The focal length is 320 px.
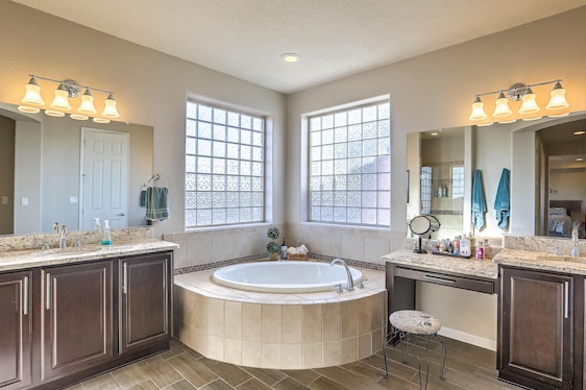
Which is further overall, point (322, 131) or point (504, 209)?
point (322, 131)

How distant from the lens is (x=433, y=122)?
3.22 m

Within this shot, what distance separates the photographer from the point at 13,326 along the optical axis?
78.0 inches

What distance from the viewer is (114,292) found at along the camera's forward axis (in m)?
2.42

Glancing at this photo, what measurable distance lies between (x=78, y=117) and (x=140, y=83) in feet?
2.20

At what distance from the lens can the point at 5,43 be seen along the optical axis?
7.71 ft

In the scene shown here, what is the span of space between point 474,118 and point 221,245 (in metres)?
2.89

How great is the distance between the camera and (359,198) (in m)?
3.97

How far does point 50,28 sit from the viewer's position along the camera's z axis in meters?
2.53

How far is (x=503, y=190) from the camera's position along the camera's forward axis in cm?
282

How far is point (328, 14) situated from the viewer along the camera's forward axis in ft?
8.22

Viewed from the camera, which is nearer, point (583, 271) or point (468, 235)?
point (583, 271)

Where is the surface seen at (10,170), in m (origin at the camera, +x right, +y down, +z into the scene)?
(-2.15, -0.19, 2.37)

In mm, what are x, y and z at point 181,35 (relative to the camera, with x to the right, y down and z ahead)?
(-1006, -1436, 2852)

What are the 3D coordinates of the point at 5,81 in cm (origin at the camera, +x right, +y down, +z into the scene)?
(-219, -86, 237)

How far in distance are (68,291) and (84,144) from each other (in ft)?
4.09

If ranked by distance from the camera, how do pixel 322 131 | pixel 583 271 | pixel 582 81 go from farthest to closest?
1. pixel 322 131
2. pixel 582 81
3. pixel 583 271

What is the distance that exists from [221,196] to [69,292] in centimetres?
199

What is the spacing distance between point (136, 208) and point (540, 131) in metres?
3.61

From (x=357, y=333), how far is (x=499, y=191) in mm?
1741

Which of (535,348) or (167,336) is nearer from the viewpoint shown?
(535,348)

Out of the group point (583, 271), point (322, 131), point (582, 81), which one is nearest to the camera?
point (583, 271)

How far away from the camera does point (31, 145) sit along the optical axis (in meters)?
2.47
